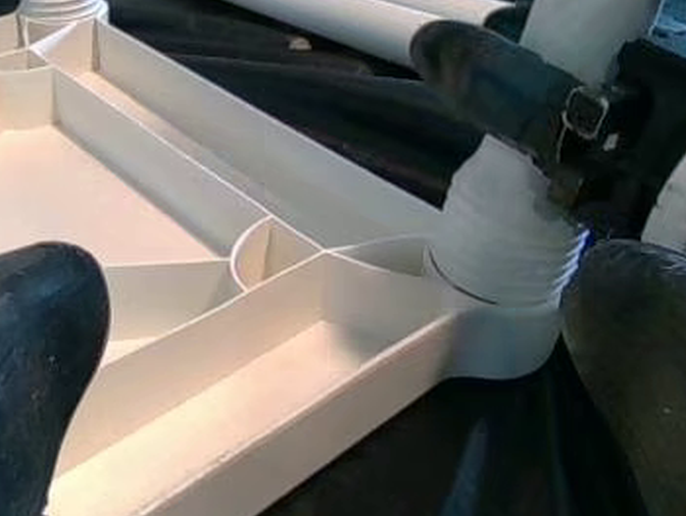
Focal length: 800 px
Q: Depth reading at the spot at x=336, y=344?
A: The spot at x=336, y=344 has a depth from the camera of 25.6 cm.
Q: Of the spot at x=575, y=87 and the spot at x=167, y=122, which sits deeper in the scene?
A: Between the spot at x=575, y=87 and the spot at x=167, y=122, the object deeper in the scene is the spot at x=167, y=122.
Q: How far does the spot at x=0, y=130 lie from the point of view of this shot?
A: Relative to the camera, the spot at x=0, y=130 sits at a depth of 35.7 cm.
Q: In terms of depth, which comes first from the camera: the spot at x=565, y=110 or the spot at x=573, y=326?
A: Measured from the camera, the closer of the spot at x=565, y=110 and the spot at x=573, y=326 is the spot at x=573, y=326.
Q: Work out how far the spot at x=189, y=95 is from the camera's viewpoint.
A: The spot at x=189, y=95 sits 35.5 cm from the camera.
